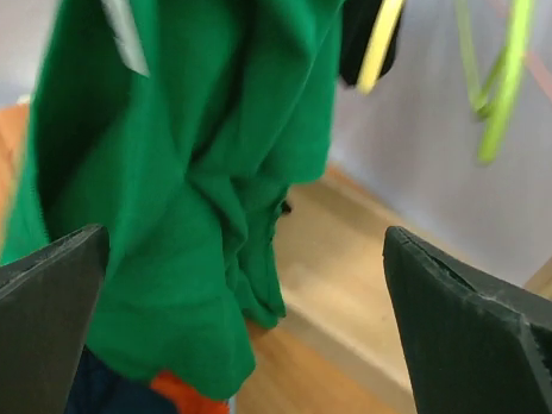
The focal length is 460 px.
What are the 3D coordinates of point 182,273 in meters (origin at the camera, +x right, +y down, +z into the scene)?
(-0.056, 0.039, 0.279)

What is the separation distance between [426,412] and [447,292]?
0.035m

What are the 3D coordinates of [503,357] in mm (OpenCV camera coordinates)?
(38, 25, 79)

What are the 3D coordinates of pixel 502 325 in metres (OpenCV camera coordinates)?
(0.038, 0.020, 0.079)

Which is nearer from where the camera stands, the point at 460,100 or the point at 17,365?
the point at 17,365

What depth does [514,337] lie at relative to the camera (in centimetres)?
7.6

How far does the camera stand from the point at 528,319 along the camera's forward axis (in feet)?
0.254

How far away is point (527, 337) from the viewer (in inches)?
2.85

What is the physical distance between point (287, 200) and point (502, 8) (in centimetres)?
38.8

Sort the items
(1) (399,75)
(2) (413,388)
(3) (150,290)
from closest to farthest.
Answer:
1. (2) (413,388)
2. (3) (150,290)
3. (1) (399,75)

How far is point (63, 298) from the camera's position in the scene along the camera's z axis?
118 mm

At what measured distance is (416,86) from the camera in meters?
0.694

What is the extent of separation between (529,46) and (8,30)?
0.769 meters

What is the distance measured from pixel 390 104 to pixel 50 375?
27.60 inches

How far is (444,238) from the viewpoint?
2.516 feet

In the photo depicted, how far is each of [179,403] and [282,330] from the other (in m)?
0.235

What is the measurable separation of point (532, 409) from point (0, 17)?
33.44 inches

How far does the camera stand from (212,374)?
34.9 centimetres

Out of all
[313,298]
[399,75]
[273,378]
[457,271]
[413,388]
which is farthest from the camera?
[399,75]

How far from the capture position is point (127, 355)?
326mm

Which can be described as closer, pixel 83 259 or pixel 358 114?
pixel 83 259

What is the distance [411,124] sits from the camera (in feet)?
2.392

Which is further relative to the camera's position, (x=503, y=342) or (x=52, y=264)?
(x=52, y=264)
